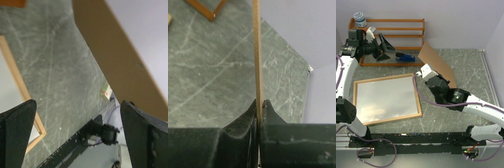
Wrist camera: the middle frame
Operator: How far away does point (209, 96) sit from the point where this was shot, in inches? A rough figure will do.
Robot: Estimated at 17 in.
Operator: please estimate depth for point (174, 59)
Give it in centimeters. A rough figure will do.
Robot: I'd say 39 cm.
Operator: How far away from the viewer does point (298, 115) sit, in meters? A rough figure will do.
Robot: I'd estimate 0.63 m.
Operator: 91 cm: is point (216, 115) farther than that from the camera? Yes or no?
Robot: no
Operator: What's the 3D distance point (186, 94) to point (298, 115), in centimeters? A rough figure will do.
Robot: ~44 cm
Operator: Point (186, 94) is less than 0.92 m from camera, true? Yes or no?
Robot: yes
